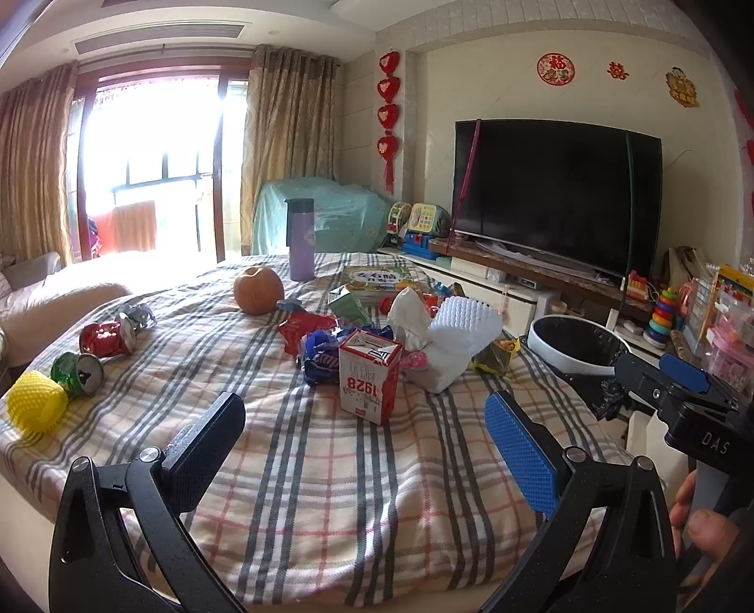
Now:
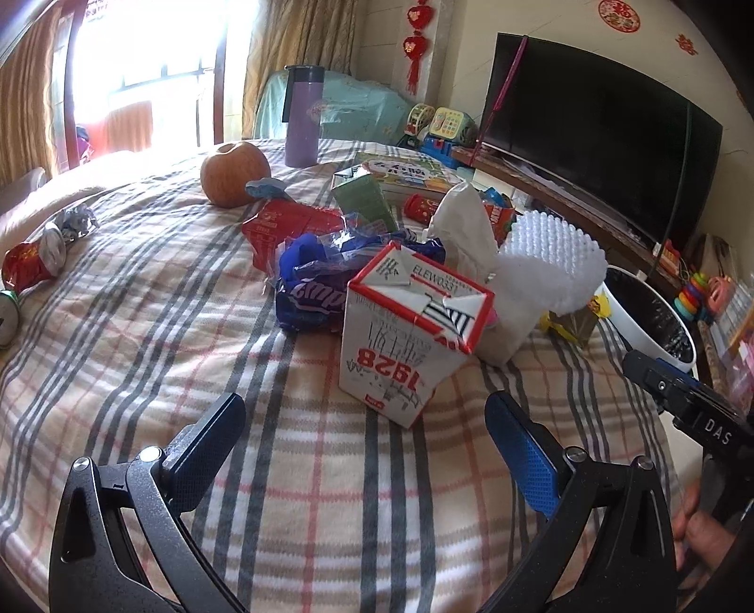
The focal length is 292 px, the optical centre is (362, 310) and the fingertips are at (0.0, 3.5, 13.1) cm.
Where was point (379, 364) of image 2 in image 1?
[358, 385]
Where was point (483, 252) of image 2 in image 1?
[422, 329]
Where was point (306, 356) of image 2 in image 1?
[322, 395]
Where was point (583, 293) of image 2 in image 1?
[480, 341]
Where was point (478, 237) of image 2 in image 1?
[418, 321]
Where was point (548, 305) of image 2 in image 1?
[462, 352]
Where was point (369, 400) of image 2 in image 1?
[357, 411]
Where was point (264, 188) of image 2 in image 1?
[288, 304]
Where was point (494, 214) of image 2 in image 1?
[439, 302]
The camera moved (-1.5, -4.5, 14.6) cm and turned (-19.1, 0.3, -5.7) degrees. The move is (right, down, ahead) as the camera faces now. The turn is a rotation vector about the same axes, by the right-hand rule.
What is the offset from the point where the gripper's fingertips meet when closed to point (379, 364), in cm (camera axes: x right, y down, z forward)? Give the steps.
In image 1: (358, 385)
Lens distortion: small
Without the rotation = (358, 385) rotated by (19.1, -0.3, 5.7) degrees = (354, 285)
Disparity in y = 285 − 364 = -79 px
Pixels from centre = 285 − 310 = -25 px
Depth = (focal length × move down − pixels from centre × move ahead) / disparity = (292 × (-4.5) − (-25) × 14.6) / (-79) = (-1314 − (-365)) / (-79) = -949 / (-79) = 12.0 cm
Right of the camera = (x − centre x) × depth / focal length = (379 − 362) × 12.0 / 292 = 0.7 cm
Down from the camera = (y − centre y) × depth / focal length = (364 − 310) × 12.0 / 292 = 2.2 cm
From the fingertips = (right, down, depth) − fingertips = (0.7, 2.2, 12.0) − (0.0, 3.5, 13.1) = (0.7, -1.3, -1.1) cm
Between the fingers? maybe
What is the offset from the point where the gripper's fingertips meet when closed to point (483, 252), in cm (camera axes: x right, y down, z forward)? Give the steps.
In image 1: (422, 329)
Lens distortion: too large to triangulate
Estimated depth ≈ 20.9 cm
Right of the camera ≈ 9.4 cm
Down from the camera ≈ -4.5 cm
From the fingertips = (right, down, depth) − fingertips = (9.4, -4.5, 20.9) − (0.0, 3.5, 13.1) = (9.4, -8.0, 7.8) cm
Between the fingers? no
